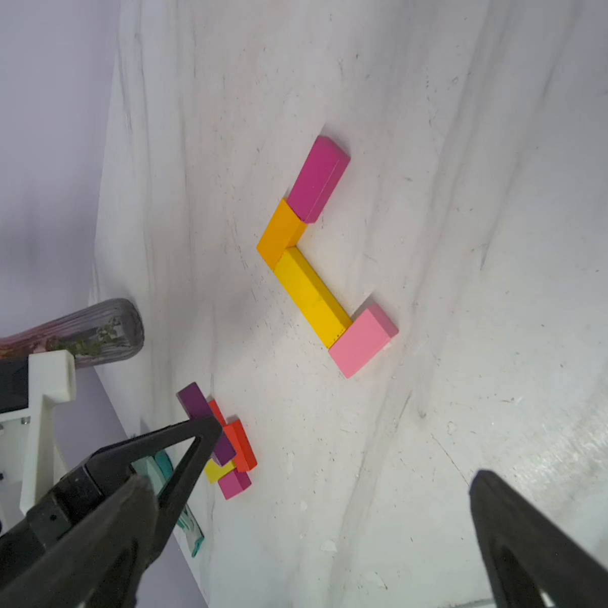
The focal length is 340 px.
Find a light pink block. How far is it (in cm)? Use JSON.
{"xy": [371, 332], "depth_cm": 27.0}
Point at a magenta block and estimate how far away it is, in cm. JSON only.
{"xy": [327, 161], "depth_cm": 26.5}
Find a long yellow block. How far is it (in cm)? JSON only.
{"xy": [324, 313], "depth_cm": 29.8}
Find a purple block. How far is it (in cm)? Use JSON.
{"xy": [192, 400], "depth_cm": 25.4}
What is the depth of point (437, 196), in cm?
23.2
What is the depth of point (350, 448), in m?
0.33
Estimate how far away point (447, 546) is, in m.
0.28
